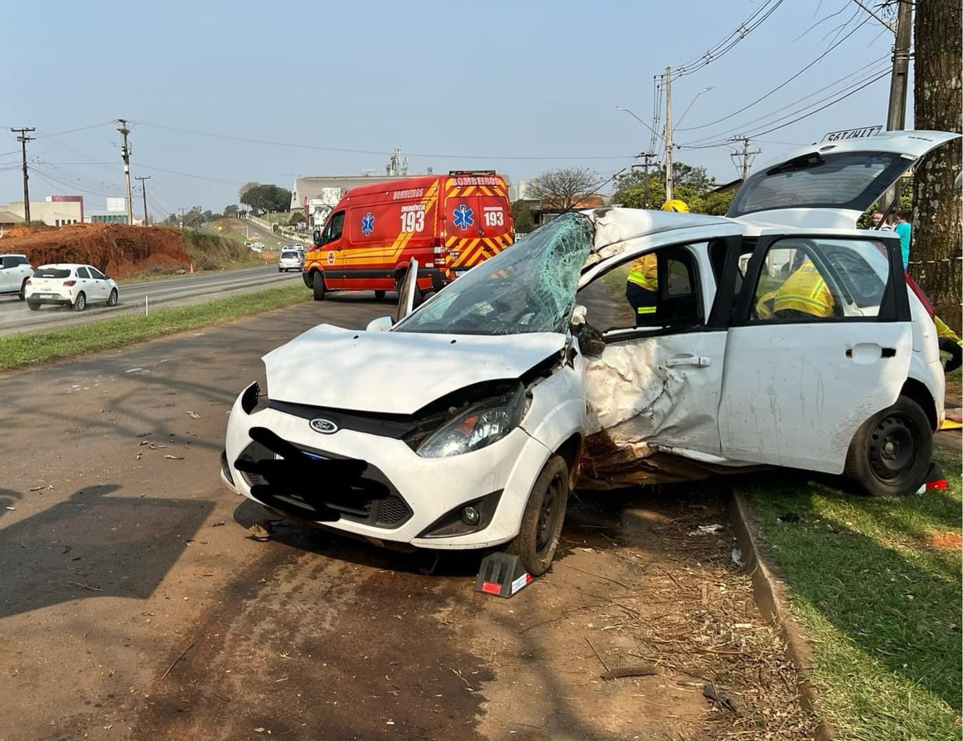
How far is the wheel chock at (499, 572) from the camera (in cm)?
400.0
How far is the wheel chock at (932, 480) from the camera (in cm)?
539.1
